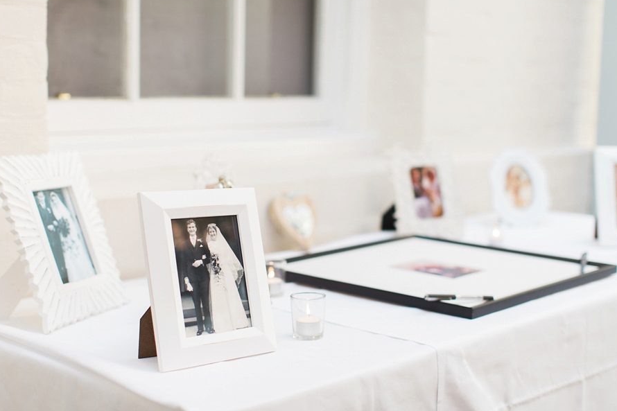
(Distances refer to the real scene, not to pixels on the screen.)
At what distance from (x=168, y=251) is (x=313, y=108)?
1.37 metres

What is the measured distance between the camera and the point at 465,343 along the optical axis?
3.85 ft

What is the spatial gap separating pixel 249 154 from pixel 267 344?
1.00 meters

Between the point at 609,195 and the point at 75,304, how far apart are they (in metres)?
1.45

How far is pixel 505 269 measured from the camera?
5.25 feet

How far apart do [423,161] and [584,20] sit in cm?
133

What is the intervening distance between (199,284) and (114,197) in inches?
23.7

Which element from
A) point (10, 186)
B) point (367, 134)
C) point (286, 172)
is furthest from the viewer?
point (367, 134)

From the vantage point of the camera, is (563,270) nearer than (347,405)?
No

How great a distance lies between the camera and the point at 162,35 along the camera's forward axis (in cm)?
193

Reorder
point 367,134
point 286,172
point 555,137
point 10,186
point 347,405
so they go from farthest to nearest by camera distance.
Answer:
point 555,137 > point 367,134 > point 286,172 > point 10,186 > point 347,405

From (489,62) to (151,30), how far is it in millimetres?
1260

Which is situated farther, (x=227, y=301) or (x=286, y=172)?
(x=286, y=172)

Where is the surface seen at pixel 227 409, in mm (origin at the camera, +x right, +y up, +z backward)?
(-99, -248, -887)

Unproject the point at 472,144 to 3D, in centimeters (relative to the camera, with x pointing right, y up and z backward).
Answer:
(58, 22, -259)

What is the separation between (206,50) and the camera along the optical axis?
2.05m

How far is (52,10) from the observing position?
1719 mm

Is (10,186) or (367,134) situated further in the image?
(367,134)

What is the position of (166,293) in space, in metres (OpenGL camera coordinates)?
(-0.20, -0.12, -1.02)

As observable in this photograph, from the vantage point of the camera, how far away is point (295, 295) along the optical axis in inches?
47.6

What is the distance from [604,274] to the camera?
1.58 meters

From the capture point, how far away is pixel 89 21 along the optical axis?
1791 millimetres

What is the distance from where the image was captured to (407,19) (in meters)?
2.37
